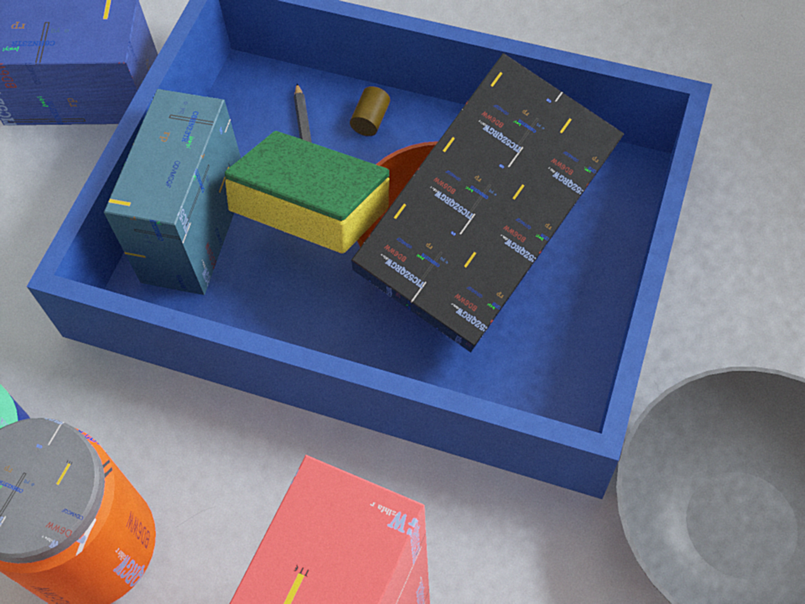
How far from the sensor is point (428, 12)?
2.964ft

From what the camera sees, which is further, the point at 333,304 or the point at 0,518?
the point at 333,304

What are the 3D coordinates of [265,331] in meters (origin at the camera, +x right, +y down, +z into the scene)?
(-0.099, 0.021, 0.759)

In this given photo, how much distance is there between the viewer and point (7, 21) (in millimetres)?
815

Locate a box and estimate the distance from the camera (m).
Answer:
(176, 192), 0.702 m

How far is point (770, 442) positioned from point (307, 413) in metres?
0.311

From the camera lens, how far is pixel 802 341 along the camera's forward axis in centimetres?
74.3

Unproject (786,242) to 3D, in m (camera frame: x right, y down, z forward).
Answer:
(0.285, -0.044, 0.782)

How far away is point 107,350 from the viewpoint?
75.9cm

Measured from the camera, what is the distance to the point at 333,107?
2.801 ft

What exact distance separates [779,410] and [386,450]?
0.260m

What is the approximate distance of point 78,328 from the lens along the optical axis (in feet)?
2.424

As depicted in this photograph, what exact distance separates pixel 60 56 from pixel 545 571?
20.28 inches

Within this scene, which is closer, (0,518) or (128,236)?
(0,518)

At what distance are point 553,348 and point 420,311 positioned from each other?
4.30 inches

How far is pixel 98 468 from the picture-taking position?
0.588 metres

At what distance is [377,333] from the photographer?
75.5 cm

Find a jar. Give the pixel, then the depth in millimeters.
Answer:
(69, 516), 574 millimeters

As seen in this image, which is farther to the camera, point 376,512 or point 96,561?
point 96,561
